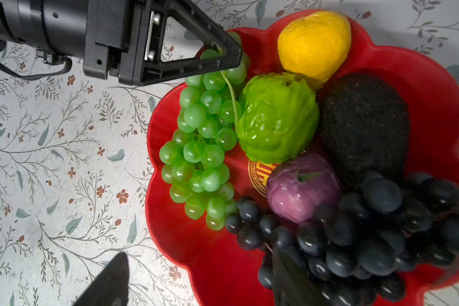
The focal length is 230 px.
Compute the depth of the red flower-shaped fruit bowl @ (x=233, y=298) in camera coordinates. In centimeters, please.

18.5

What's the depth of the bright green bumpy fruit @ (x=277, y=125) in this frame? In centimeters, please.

17.6

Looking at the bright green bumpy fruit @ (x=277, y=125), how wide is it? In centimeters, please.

6.1

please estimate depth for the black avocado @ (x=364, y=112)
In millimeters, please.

162

